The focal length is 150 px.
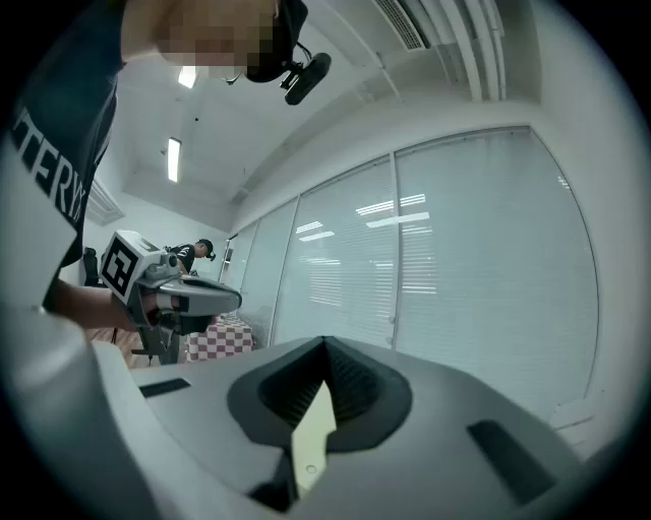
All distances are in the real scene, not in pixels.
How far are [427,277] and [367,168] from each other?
2.959 feet

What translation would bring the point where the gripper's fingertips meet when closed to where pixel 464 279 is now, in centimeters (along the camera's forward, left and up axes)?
(43.4, -61.3, -4.1)

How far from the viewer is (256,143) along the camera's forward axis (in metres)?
1.828

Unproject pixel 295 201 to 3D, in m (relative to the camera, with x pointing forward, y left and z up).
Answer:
(1.608, 0.341, 0.626)

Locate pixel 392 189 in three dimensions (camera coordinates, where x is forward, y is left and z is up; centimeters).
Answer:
(87.6, -41.1, 43.6)

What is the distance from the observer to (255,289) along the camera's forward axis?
168.9 cm

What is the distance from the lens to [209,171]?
230.7 centimetres

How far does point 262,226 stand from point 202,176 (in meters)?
2.096

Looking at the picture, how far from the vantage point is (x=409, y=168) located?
32.71 inches

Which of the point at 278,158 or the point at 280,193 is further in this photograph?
the point at 278,158

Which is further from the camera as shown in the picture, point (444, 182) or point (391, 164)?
point (391, 164)

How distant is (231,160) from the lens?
211.9cm

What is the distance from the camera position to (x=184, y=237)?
2.536 m

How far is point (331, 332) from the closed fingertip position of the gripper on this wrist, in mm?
909

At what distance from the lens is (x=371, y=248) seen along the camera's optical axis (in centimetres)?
88.6

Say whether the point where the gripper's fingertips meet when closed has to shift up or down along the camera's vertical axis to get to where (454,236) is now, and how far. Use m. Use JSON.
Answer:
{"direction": "up", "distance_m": 0.160}

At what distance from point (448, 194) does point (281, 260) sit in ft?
4.639

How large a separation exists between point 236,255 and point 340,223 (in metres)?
2.266

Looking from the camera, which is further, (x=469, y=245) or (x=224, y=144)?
(x=224, y=144)

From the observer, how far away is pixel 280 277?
140.9cm

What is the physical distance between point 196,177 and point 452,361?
4.365m

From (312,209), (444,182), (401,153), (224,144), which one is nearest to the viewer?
(444,182)

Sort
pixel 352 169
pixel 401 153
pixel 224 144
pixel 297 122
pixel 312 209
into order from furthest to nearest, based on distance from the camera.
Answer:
pixel 224 144
pixel 297 122
pixel 312 209
pixel 352 169
pixel 401 153

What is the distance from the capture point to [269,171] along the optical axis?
2404 mm

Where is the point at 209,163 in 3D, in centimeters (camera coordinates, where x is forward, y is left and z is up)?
(211.7, 213.6, 174.0)

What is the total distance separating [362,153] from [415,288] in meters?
1.114

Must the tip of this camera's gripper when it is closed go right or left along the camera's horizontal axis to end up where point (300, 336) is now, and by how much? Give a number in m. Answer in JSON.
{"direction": "left", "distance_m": 0.188}
